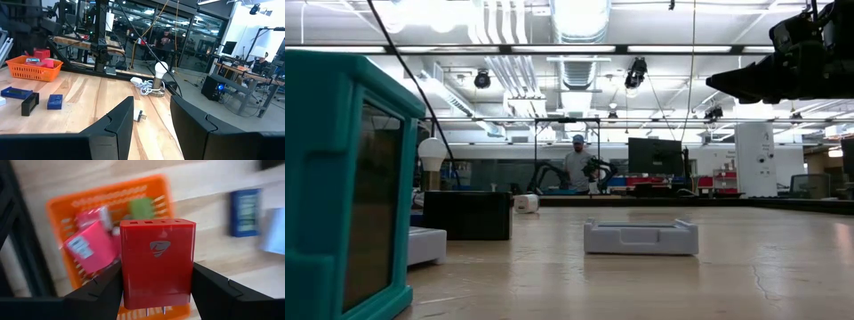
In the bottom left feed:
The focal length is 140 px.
checking depth order, the orange tray near (62, 209) or the surface at (171, 259) nearer the camera?
Answer:
The surface at (171, 259).
What's the z-distance of the logo near (159, 246) from the camera? In centimeters, please.
Answer:
8.4 cm.
Could you estimate how far the surface at (103, 277) is from the camera? In centimeters, please.
Answer:
7.6 cm.
